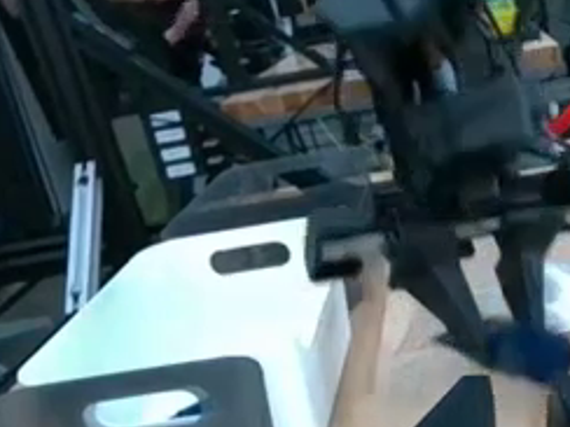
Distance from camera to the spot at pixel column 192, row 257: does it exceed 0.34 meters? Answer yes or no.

Yes.

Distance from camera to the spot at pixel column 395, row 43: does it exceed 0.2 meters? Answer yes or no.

Yes.

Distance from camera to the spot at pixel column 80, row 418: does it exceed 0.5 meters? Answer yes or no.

No.

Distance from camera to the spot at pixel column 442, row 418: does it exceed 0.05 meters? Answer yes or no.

Yes.

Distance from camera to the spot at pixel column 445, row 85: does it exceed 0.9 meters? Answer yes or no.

No.

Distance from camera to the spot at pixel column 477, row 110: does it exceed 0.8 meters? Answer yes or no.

No.

